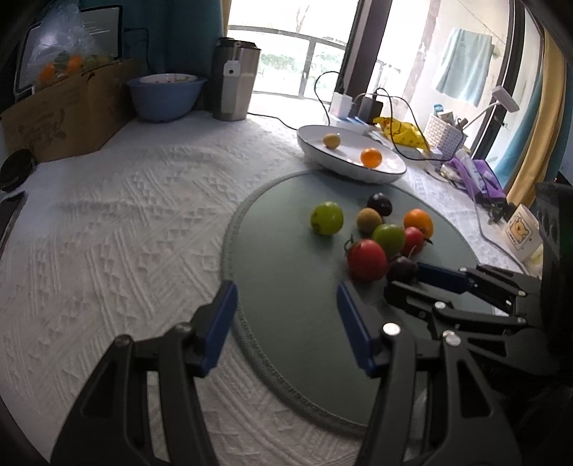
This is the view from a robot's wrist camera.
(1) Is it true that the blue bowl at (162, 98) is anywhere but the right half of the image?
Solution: yes
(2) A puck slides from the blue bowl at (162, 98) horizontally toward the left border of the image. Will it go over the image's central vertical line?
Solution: no
